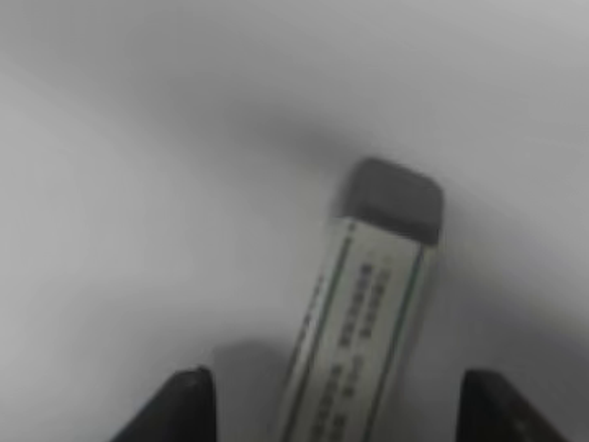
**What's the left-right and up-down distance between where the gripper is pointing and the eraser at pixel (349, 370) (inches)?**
Right by 0.1 inches, up by 0.2 inches

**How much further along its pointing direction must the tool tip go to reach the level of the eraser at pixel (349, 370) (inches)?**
0.2 inches

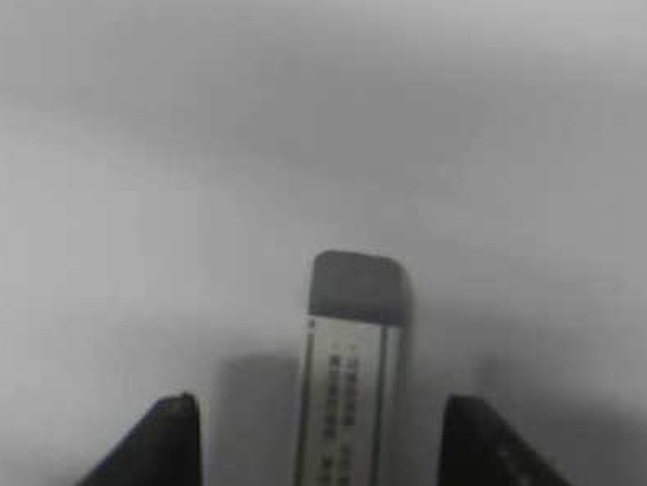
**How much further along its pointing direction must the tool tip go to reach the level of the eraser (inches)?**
0.2 inches

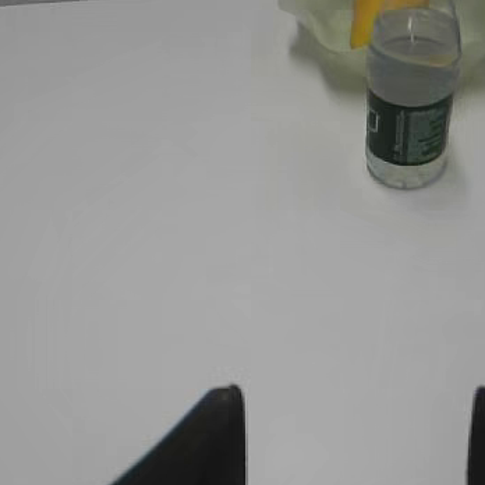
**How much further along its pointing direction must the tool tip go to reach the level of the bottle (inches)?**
13.2 inches

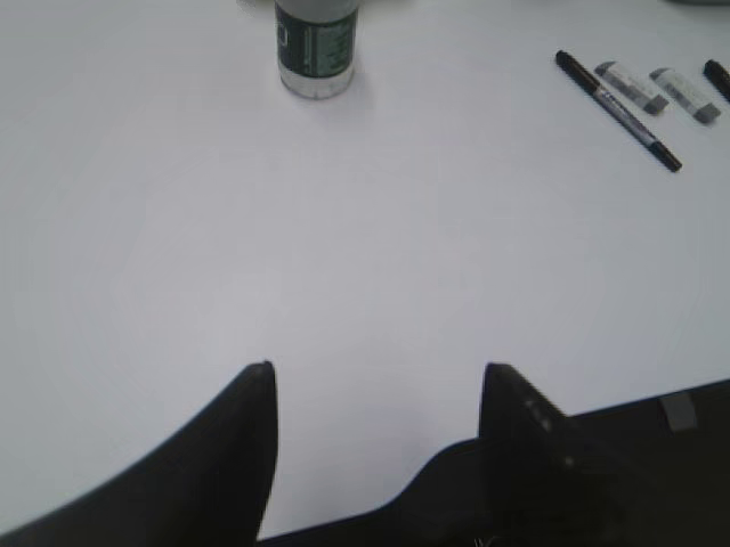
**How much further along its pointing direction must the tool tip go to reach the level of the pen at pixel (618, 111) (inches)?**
14.6 inches

